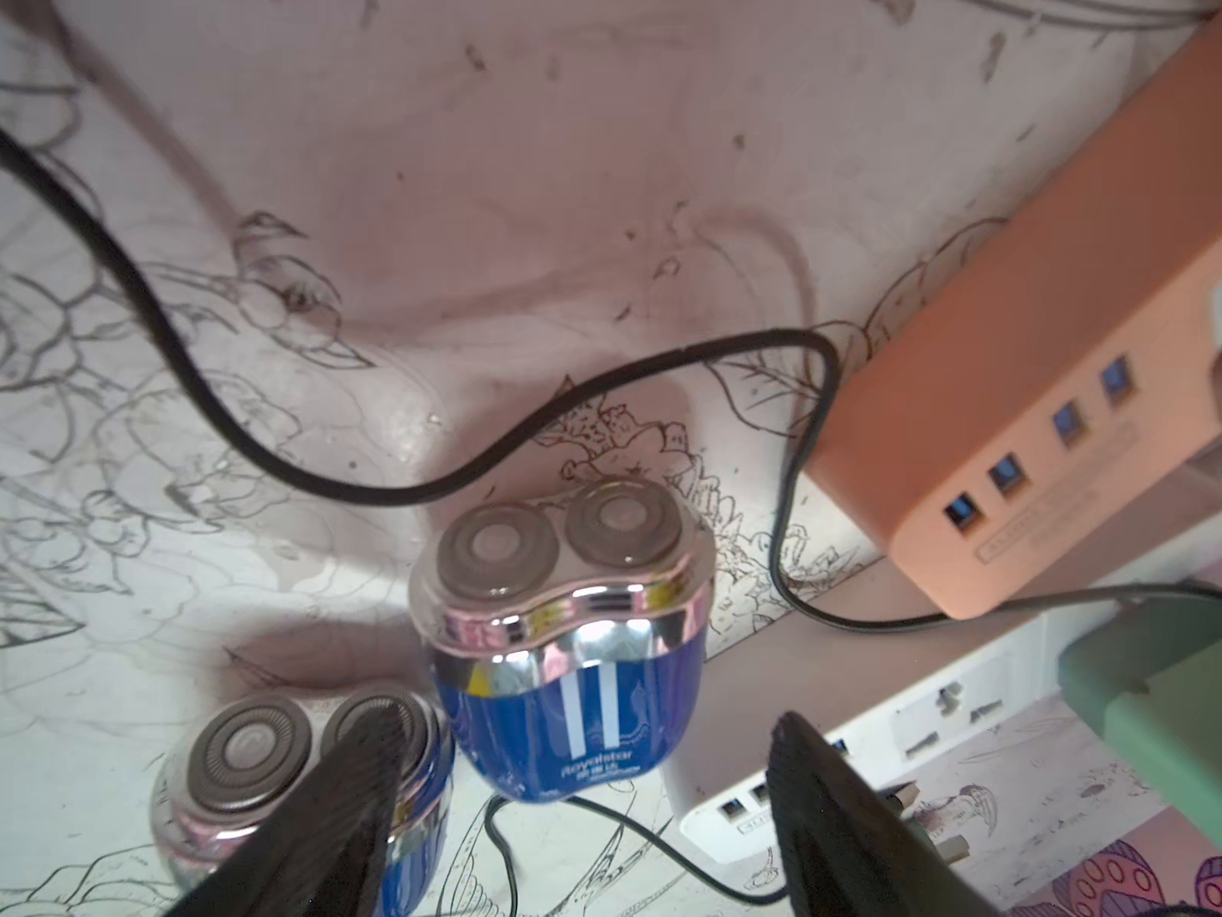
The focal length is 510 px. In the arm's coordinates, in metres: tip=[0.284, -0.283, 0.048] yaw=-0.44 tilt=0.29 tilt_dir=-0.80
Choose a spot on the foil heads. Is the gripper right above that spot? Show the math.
Foil heads: pixel (499, 556)
Where the gripper would land: (582, 717)
Error right in the picture ≈ -0.011 m
Error up in the picture ≈ 0.031 m
Picture right, in the arm's axes = (cos(yaw), sin(yaw)) = (cos(-0.44), sin(-0.44)) = (0.905, -0.426)
Picture up, in the arm's axes = (-sin(yaw), cos(yaw)) = (0.426, 0.905)
Move = error right × picture right + error up × picture up = -0.011 × (0.905, -0.426) + 0.031 × (0.426, 0.905) = (0.003, 0.033) m
Goal = tip + move = (0.284, -0.283) + (0.003, 0.033) = (0.287, -0.250) m
Distance to move = √(0.003² + 0.033²) = 0.033 m
Lined up (within 0.02 m)? 0.033 ≥ 0.02, so no
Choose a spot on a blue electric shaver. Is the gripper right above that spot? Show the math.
Blue electric shaver: pixel (561, 675)
Where the gripper would land: (582, 717)
Error right in the picture ≈ -0.004 m
Error up in the picture ≈ 0.013 m
Picture right, in the arm's axes = (cos(yaw), sin(yaw)) = (cos(-0.44), sin(-0.44)) = (0.905, -0.426)
Picture up, in the arm's axes = (-sin(yaw), cos(yaw)) = (0.426, 0.905)
Move = error right × picture right + error up × picture up = -0.004 × (0.905, -0.426) + 0.013 × (0.426, 0.905) = (0.002, 0.013) m
Goal = tip + move = (0.284, -0.283) + (0.002, 0.013) = (0.286, -0.270) m
Distance to move = √(0.002² + 0.013²) = 0.013 m
Lined up (within 0.02 m)? 0.013 < 0.02, so yes
